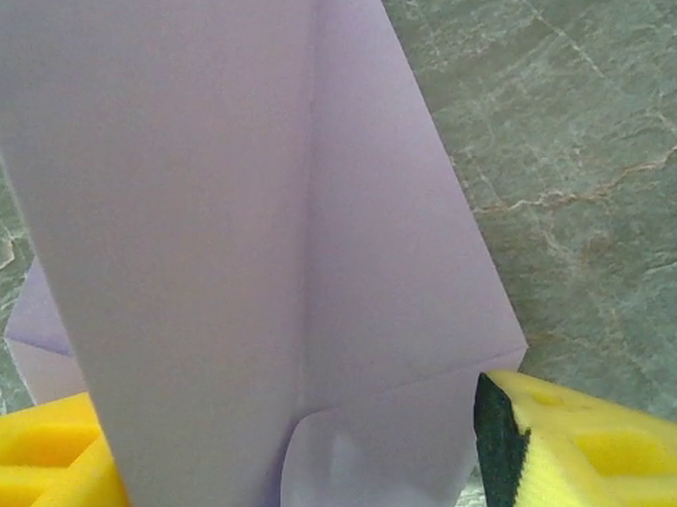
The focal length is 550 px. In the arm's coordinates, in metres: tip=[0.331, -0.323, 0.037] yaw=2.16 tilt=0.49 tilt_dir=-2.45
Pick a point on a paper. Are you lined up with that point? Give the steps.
Paper: pixel (292, 261)
Where the gripper would land: (331, 367)
Offset right in the picture ≈ -0.007 m
Offset up in the picture ≈ 0.023 m
Picture right, in the arm's axes = (cos(yaw), sin(yaw)) = (cos(2.16), sin(2.16)) = (-0.556, 0.831)
Picture up, in the arm's axes = (-sin(yaw), cos(yaw)) = (-0.831, -0.556)
Move = offset right * picture right + offset up * picture up = -0.007 * (-0.556, 0.831) + 0.023 * (-0.831, -0.556) = (-0.015, -0.019) m
Target = tip + move = (0.331, -0.323) + (-0.015, -0.019) = (0.316, -0.342) m
Distance to move = sqrt((-0.015)^2 + (-0.019)^2) = 0.024 m
Lined up (within 0.02 m)? 0.024 >= 0.02, so no
